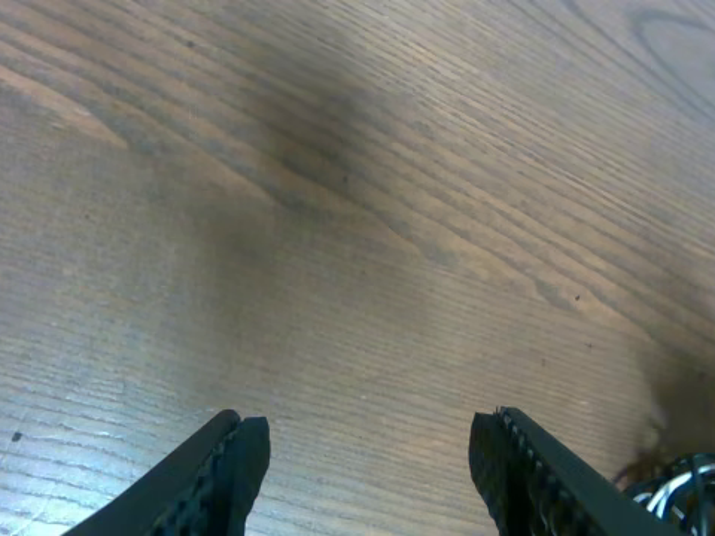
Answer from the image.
**is the spot at column 137, row 465 behind the spot at column 559, row 322 depth-wise
A: Yes B: No**
B

**From the spot at column 137, row 465, how far is the spot at column 580, row 384?
A: 25 cm B: 49 cm C: 13 cm D: 97 cm**
A

**Next: the spot at column 648, row 185 or the spot at column 580, row 384, which is closer to the camera?
A: the spot at column 580, row 384 B: the spot at column 648, row 185**
A

**What is the depth value of the spot at column 408, row 295?
A: 27 cm B: 57 cm C: 13 cm**
A

